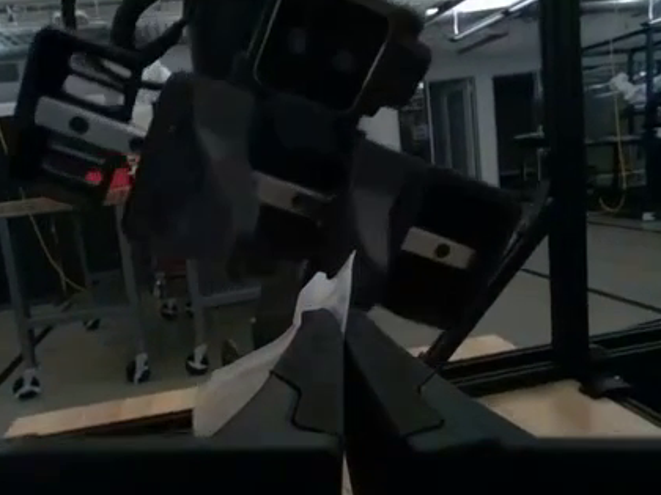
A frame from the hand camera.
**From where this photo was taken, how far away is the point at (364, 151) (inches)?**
7.1 in

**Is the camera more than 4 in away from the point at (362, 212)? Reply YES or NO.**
YES

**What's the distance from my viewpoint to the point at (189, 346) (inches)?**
113.5 in

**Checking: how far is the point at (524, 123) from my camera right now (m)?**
5.244 m

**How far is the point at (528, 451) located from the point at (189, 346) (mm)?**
3017 mm

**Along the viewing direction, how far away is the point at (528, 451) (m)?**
0.037 m

